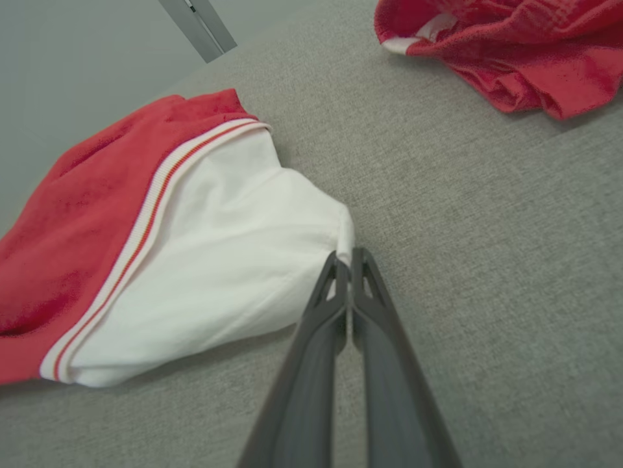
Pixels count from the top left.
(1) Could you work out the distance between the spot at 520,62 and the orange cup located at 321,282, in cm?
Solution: No orange cup in view.
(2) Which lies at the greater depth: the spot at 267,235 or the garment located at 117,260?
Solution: The garment located at 117,260.
